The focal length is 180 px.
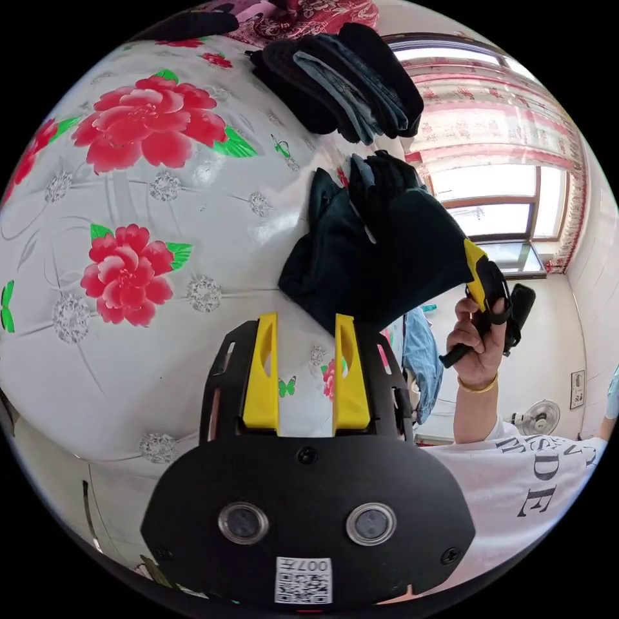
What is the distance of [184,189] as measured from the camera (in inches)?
5.53

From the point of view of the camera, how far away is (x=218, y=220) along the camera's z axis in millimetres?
179

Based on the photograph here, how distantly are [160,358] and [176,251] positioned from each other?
0.102m

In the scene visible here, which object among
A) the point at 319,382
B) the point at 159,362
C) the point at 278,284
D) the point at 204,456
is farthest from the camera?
the point at 319,382

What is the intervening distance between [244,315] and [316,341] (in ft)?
0.499

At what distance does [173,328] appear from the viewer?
0.137 m

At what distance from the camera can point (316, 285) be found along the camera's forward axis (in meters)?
0.301

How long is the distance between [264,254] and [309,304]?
10.9 centimetres

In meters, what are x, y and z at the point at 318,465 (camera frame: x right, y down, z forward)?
(0.002, 0.046, 0.043)

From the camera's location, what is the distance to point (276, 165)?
25.5 centimetres

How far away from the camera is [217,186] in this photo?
0.173 meters

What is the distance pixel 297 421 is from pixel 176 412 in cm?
18.9

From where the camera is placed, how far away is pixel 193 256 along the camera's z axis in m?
0.157

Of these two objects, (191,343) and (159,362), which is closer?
(159,362)

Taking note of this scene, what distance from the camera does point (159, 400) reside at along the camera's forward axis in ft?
0.373

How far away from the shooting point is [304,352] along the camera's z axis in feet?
0.954

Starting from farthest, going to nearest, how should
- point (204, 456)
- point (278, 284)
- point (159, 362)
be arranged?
point (278, 284) → point (159, 362) → point (204, 456)

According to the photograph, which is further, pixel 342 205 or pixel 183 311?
pixel 342 205

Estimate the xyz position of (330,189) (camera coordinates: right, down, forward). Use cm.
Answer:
(4.6, -29.0, 36.5)

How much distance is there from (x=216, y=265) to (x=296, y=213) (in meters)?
0.189

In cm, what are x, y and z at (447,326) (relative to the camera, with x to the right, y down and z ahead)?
(203.8, 19.1, 224.3)

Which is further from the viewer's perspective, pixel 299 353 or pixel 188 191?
pixel 299 353
